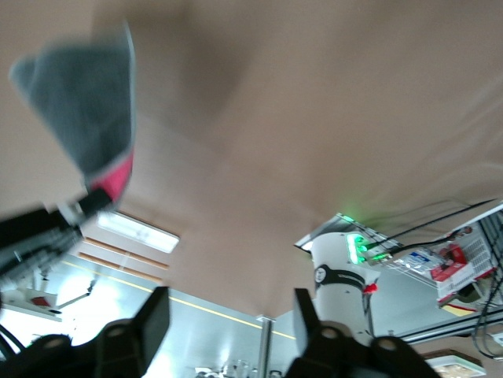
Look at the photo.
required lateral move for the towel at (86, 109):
left
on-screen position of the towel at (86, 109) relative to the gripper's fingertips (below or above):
above
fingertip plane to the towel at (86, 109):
24 centimeters
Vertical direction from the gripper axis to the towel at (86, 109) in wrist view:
up
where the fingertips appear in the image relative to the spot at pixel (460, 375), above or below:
above
